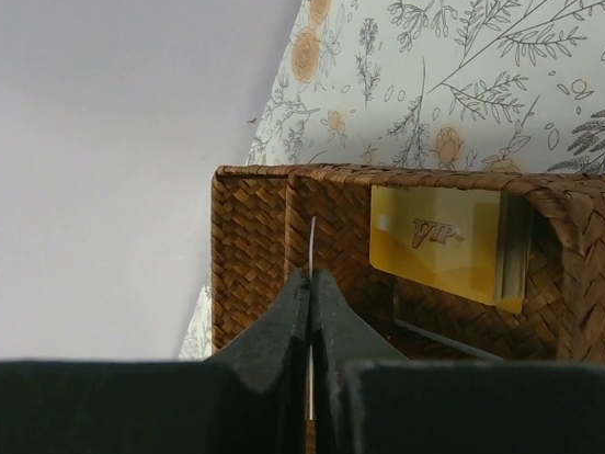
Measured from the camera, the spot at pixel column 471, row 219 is 8 inches away.
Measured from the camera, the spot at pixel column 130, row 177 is 17 inches away.
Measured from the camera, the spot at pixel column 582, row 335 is 5 inches away.
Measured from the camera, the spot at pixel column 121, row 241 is 19 inches away.
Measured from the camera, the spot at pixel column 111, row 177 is 17 inches away.
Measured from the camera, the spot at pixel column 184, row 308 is 25 inches away.
